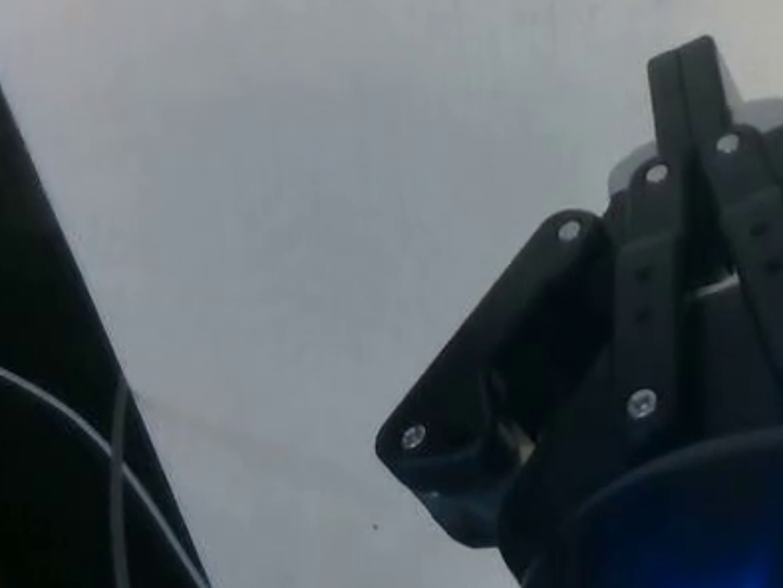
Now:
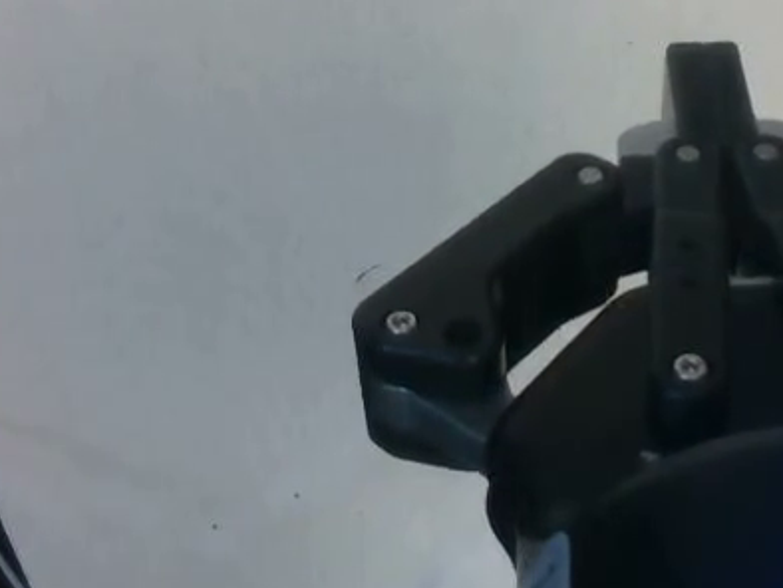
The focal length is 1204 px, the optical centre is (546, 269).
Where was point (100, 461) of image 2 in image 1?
[269, 463]
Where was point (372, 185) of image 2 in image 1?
[517, 206]
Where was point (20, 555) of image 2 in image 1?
[199, 547]
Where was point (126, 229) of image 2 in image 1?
[291, 247]
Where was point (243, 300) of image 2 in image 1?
[397, 315]
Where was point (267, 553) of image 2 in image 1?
[422, 555]
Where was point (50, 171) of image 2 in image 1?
[223, 194]
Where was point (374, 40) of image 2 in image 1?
[517, 68]
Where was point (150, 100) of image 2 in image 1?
[311, 128]
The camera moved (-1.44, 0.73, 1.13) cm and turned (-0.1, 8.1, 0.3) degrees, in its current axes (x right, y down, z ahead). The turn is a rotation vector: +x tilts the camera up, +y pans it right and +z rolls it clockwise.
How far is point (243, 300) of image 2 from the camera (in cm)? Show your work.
In image 1: (397, 315)
Lens distortion: small
With the camera's turn undone = (397, 315) rotated by (0.1, -8.1, -0.3) degrees = (220, 315)
Parallax in x = 220 - 243 = -23 px
Pixels from centre = 220 - 546 = -326 px
Depth = (focal length · move right - pixels from centre · move ahead) / parallax = (1204 · (-1.44) - (-326) · 1.13) / (-23) = (-1733.76 - (-368.38)) / (-23) = -1365.38 / (-23) = 59.4 cm
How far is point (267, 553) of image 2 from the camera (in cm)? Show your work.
In image 1: (422, 555)
Lens distortion: small
With the camera's turn undone = (422, 555) rotated by (0.1, -8.1, -0.3) degrees = (248, 561)
Parallax in x = 248 - 267 = -19 px
Pixels from centre = 248 - 546 = -298 px
Depth = (focal length · move right - pixels from centre · move ahead) / parallax = (1204 · (-1.44) - (-298) · 1.13) / (-19) = (-1733.76 - (-336.74)) / (-19) = -1397.02 / (-19) = 73.5 cm
